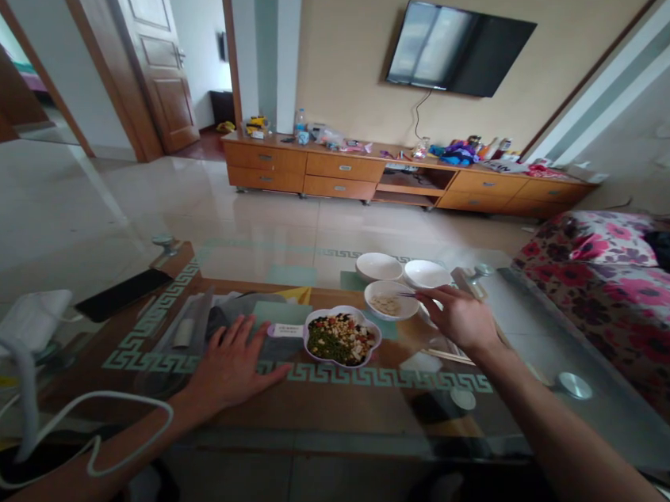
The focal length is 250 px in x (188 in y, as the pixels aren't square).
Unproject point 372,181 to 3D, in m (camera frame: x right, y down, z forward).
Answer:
(0.263, -0.658, 1.722)

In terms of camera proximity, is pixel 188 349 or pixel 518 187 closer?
pixel 188 349

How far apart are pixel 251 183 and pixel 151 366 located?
1.624 metres

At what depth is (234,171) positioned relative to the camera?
1.652 metres

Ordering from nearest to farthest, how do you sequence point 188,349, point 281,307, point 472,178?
point 281,307, point 188,349, point 472,178

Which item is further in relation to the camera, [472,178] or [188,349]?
[472,178]

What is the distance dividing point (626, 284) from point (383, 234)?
4.103 ft

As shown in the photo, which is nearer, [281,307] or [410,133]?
[281,307]

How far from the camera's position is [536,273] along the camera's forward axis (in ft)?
4.136

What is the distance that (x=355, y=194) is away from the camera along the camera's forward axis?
5.900 feet

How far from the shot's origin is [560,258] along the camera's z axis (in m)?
1.112

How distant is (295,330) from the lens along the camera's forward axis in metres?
0.452

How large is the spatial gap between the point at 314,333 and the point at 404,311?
217 millimetres

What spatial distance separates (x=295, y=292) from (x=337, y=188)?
116.1 cm

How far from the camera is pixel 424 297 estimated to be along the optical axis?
44.2cm

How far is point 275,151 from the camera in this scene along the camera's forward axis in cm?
154.3

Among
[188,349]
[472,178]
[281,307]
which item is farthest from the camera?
[472,178]

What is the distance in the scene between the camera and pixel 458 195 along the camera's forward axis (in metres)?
1.849

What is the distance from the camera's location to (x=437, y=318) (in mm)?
397

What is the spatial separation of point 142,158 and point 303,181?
1608mm

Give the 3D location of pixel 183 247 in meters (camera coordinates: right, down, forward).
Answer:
(-0.492, -0.015, 0.788)

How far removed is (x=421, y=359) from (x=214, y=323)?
61.8 centimetres

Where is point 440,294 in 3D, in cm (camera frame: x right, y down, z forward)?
(17.3, 9.5, 41.7)
